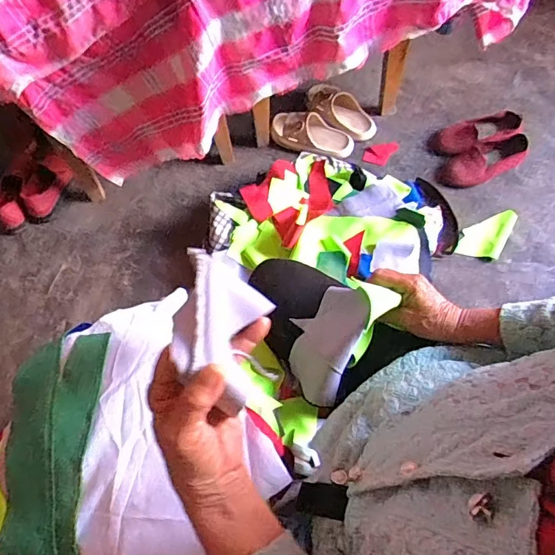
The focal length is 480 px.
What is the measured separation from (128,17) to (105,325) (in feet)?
1.80

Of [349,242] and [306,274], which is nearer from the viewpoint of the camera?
[306,274]

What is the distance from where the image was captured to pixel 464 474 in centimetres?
27.6

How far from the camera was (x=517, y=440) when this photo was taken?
268mm

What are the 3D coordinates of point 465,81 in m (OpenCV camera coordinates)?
(0.519, -0.540, 1.312)

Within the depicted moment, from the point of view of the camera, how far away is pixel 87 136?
1020mm

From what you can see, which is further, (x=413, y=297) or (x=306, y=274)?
(x=306, y=274)

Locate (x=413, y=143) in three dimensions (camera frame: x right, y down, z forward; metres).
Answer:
(0.351, -0.346, 1.229)

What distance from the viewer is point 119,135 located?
103.5 centimetres

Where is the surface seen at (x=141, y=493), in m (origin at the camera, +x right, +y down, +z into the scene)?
(-0.140, 0.222, 0.490)

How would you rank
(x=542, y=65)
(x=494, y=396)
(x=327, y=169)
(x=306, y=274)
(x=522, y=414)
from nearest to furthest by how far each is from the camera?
(x=522, y=414), (x=494, y=396), (x=306, y=274), (x=327, y=169), (x=542, y=65)

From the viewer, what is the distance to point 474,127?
1.20 m

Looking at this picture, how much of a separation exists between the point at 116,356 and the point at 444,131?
1.01 m

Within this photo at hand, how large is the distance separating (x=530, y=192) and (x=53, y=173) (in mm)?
1162

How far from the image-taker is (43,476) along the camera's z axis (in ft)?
1.66

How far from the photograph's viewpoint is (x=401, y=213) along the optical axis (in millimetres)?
1047

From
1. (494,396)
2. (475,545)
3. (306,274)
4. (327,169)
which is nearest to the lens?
(475,545)

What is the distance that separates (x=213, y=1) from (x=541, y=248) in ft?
2.80

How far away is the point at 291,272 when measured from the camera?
666 mm

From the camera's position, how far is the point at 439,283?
1.06 metres

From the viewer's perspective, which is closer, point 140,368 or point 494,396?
point 494,396

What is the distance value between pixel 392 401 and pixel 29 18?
2.704 ft

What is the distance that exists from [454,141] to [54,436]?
1.10 meters
